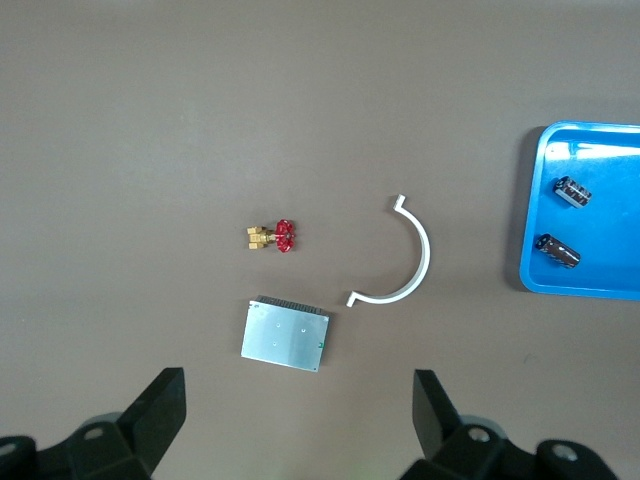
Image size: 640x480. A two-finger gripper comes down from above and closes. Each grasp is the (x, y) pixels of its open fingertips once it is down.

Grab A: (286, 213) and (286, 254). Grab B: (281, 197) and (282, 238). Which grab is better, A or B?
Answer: A

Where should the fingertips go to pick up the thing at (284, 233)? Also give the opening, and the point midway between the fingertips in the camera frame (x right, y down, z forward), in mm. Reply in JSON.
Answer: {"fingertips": [[271, 236], [300, 235]], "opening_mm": 47, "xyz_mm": [-60, -14, 626]}

